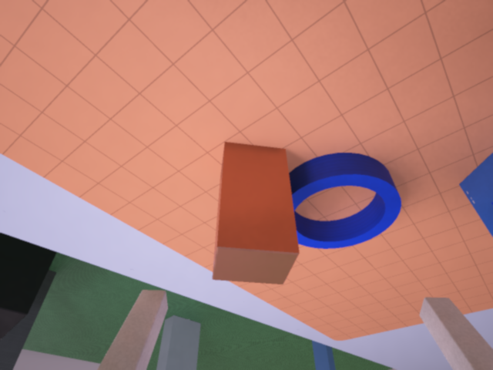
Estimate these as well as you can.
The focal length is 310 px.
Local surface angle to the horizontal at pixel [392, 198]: 0 degrees
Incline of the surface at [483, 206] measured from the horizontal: 90 degrees
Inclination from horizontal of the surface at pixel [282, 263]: 0 degrees
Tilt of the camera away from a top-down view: 47 degrees
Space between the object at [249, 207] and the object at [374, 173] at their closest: 0.5 cm
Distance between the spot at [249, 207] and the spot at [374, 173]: 10.3 cm
